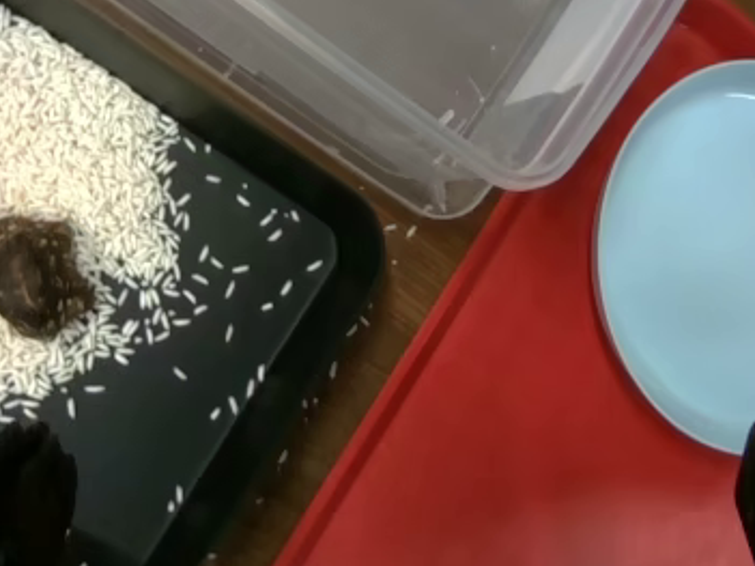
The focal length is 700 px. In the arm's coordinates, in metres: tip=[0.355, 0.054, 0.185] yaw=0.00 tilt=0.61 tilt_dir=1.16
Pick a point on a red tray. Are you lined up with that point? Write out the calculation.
Red tray: pixel (517, 489)
Going straight down, the gripper lands at: (274, 339)
Gap right in the picture ~ 0.107 m
Gap up in the picture ~ -0.067 m
Picture right, in the arm's axes = (cos(yaw), sin(yaw)) = (cos(0.00), sin(0.00)) = (1.000, 0.000)
Picture up, in the arm's axes = (-sin(yaw), cos(yaw)) = (0.000, 1.000)
Move = gap right * picture right + gap up * picture up = 0.107 * (1.000, 0.000) + (-0.067) * (0.000, 1.000) = (0.107, -0.067) m
New position = tip + move = (0.355, 0.054) + (0.107, -0.067) = (0.462, -0.013) m
Distance to move = sqrt(0.107**2 + (-0.067)**2) = 0.126 m
Lined up (within 0.02 m)? 0.126 >= 0.02, so no
